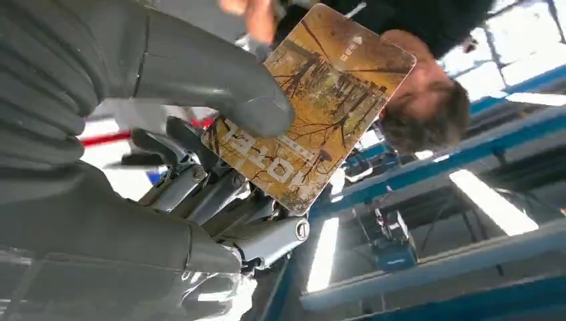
Could you check if the spot at (x=137, y=113) is closer to the camera than 0.6 m?
(a) No
(b) Yes
(a)
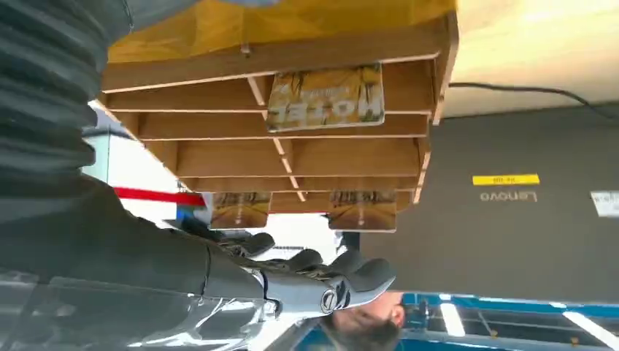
Could you check if the spot at (x=258, y=220) is closer to the camera than 0.14 m?
(a) No
(b) Yes
(a)
